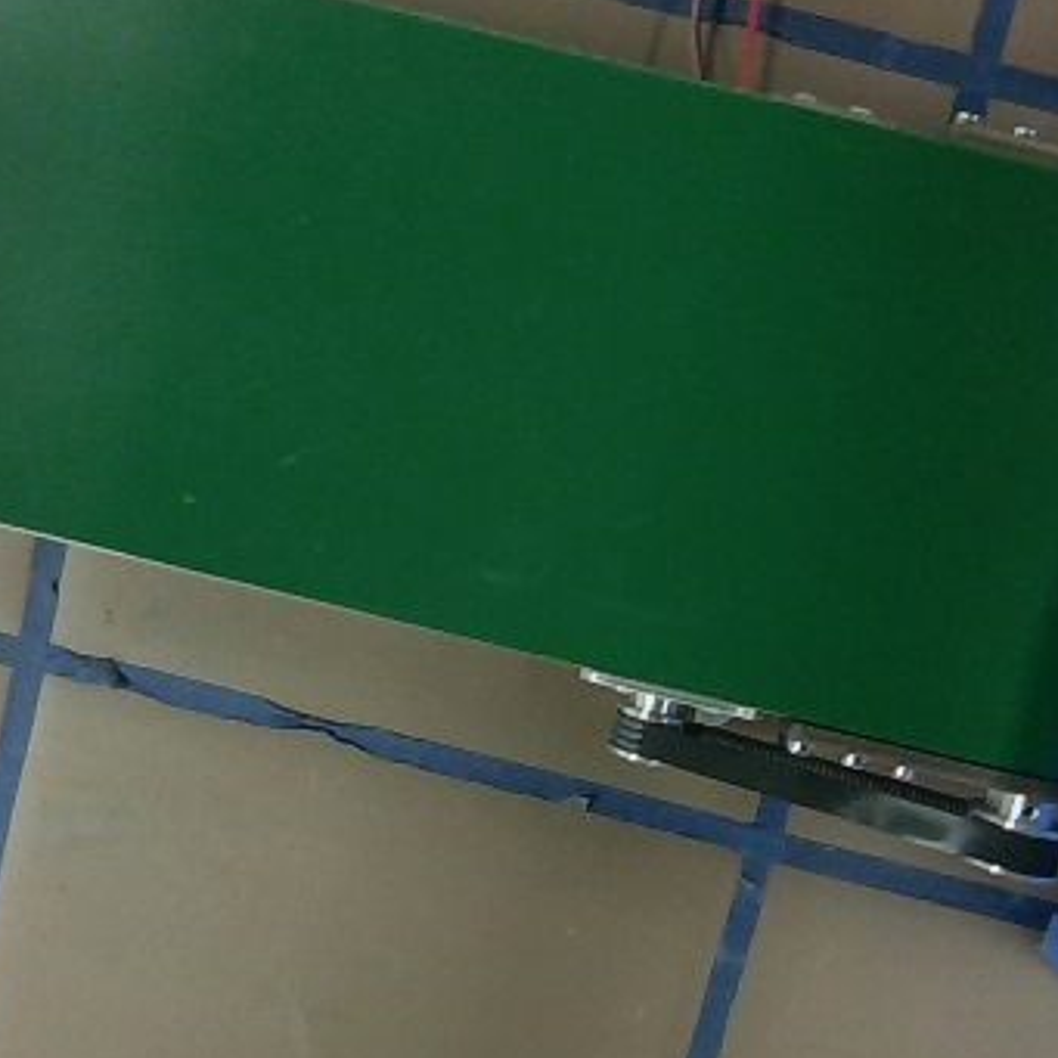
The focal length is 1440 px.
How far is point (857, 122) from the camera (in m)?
0.35
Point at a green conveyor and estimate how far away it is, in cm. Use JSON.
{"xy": [563, 355], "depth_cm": 36.8}
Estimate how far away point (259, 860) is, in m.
0.46
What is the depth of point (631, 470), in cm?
37.1
